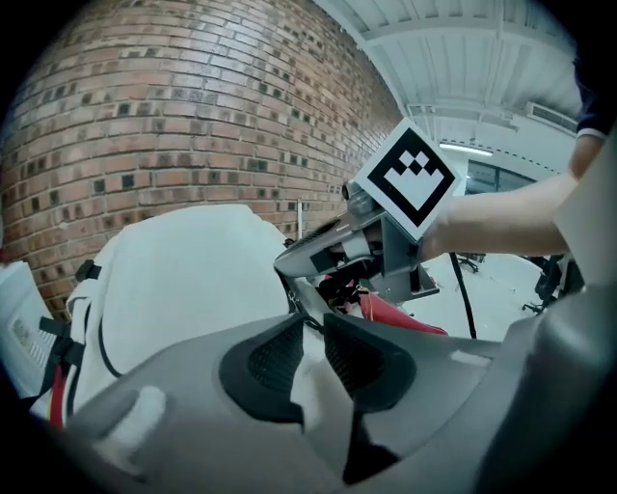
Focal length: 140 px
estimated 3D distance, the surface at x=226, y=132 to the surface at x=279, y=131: 9.6 inches
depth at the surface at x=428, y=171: 3.0 inches
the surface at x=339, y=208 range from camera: 42.8 inches
